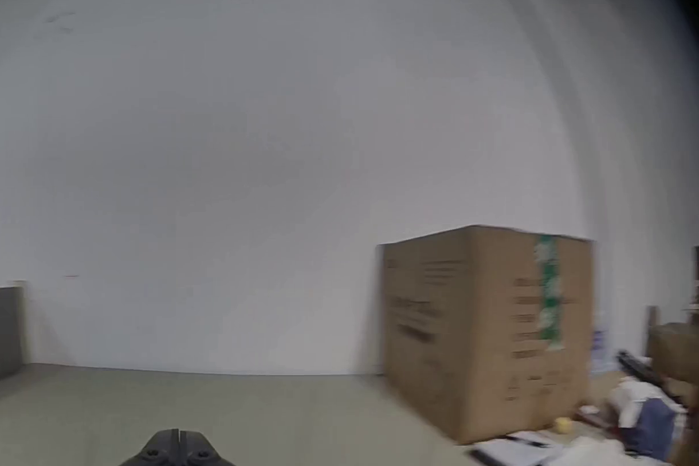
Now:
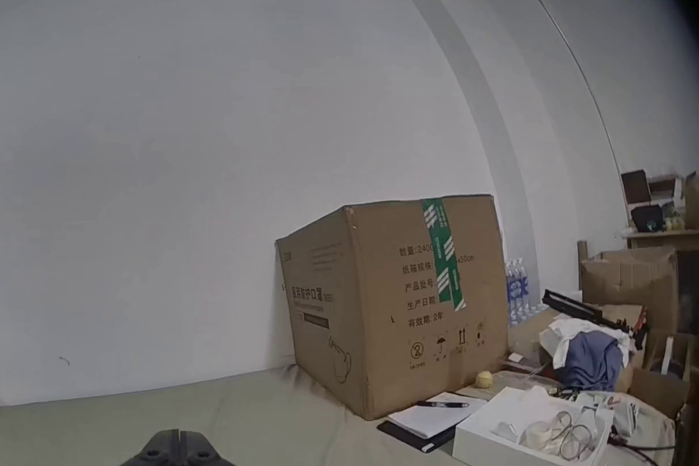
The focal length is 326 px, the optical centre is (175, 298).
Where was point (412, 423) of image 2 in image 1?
[500, 455]
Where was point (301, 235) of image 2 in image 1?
[413, 245]
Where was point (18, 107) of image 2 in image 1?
[128, 67]
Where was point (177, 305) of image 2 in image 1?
[273, 294]
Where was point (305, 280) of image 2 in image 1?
[410, 291]
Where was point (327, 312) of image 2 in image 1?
[432, 327]
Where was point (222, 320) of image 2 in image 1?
[315, 317]
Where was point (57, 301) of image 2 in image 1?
[149, 269]
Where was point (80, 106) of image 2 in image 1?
[195, 75]
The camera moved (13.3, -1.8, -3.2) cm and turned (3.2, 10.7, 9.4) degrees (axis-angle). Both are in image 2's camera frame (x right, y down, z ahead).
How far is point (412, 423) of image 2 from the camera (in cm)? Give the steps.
Same point in image 1: (500, 455)
Lens distortion: too large to triangulate
Depth by eye: about 54.0 cm
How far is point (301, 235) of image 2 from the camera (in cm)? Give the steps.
Same point in image 1: (413, 245)
Lens distortion: too large to triangulate
Depth by eye: about 96.4 cm
